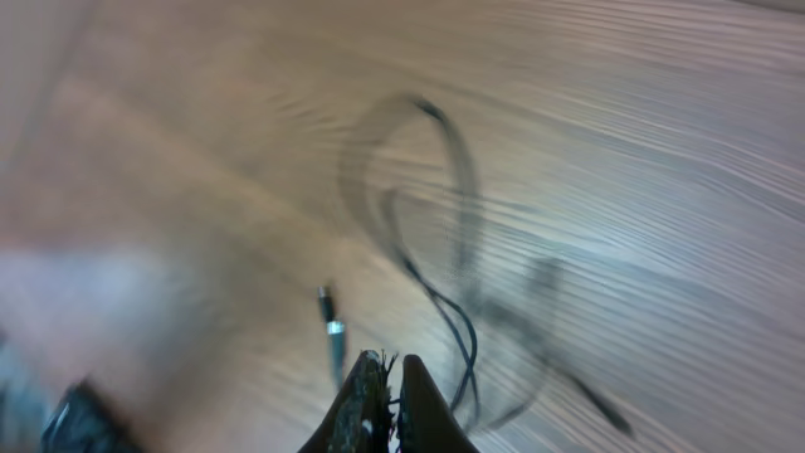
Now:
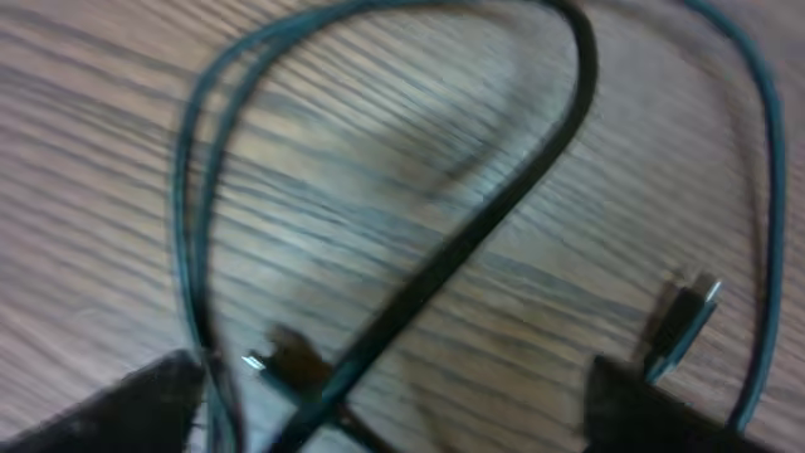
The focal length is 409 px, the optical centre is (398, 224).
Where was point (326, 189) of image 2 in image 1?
[543, 236]
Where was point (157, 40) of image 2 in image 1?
[480, 189]
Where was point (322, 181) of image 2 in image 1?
[542, 234]
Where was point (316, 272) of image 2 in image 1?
[541, 267]
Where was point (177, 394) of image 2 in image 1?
on the gripper
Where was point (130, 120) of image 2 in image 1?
[470, 216]
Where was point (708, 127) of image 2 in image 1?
[697, 207]
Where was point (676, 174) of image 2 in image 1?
[685, 225]
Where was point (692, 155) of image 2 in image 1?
[691, 217]
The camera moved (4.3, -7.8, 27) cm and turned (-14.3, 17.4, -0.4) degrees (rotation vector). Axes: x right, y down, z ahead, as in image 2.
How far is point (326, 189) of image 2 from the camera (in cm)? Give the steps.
In image 1: (543, 236)
Lens distortion: small
Without the rotation = (543, 236) rotated by (14.3, -17.4, 0.4) degrees = (415, 135)
Shift in x = 415 - 326 = 89 px
Pixels from centre = 415 - 398 = 17 px
Depth = (focal length * move right - pixels from centre * move ahead) / shift = (409 * 4.3 - 17 * 27) / 89 = (1758.7 - 459) / 89 = 1299.7 / 89 = 14.6 cm
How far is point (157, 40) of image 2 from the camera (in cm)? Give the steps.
In image 1: (480, 189)
Lens distortion: small
Without the rotation = (480, 189) rotated by (14.3, -17.4, 0.4) degrees = (356, 82)
Shift in x = 356 - 157 = 199 px
Pixels from centre = 356 - 398 = -42 px
Depth = (focal length * move right - pixels from centre * move ahead) / shift = (409 * 4.3 - (-42) * 27) / 199 = (1758.7 - (-1134)) / 199 = 2892.7 / 199 = 14.5 cm
